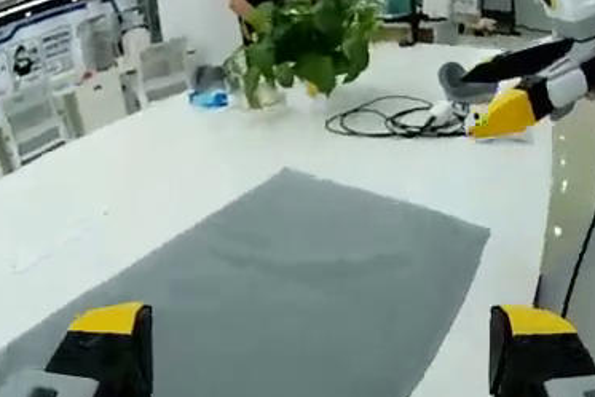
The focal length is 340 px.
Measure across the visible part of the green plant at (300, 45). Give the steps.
Physical span: about 30.8 cm
Edges: (244, 56), (376, 32)
Span in pixels = sqrt((376 - 244)^2 + (56 - 32)^2) = 134 px
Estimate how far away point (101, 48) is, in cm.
269.7
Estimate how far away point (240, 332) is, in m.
0.281
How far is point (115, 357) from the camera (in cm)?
6.5
